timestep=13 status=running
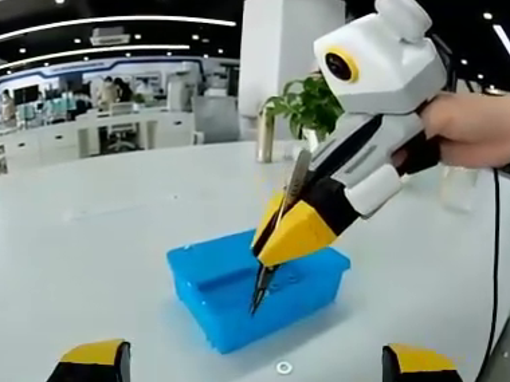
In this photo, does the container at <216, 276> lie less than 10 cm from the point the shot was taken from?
No.
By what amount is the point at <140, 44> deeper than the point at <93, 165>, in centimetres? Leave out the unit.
370.0
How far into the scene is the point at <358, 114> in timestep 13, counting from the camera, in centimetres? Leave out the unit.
20.1
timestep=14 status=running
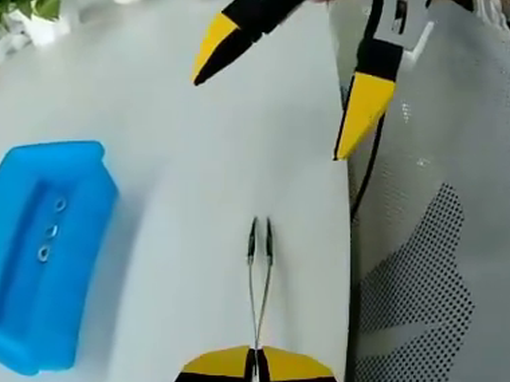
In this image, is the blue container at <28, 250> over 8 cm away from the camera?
Yes.
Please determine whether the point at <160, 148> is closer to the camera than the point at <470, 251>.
No.
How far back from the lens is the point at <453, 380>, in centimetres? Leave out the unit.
11.5
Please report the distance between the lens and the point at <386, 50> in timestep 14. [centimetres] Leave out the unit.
12.4
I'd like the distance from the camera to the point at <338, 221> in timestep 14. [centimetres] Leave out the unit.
21.0
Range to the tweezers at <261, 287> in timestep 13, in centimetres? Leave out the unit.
18.5
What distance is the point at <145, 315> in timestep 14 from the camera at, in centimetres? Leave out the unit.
16.9
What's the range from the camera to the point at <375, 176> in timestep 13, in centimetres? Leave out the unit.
14.9
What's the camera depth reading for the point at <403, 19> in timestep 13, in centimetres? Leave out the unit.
13.0
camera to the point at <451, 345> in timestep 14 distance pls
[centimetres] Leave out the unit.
13.3
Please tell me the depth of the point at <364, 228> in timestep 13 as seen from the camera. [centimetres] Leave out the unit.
48.9
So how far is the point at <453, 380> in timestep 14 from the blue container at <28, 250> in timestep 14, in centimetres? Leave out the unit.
34.2
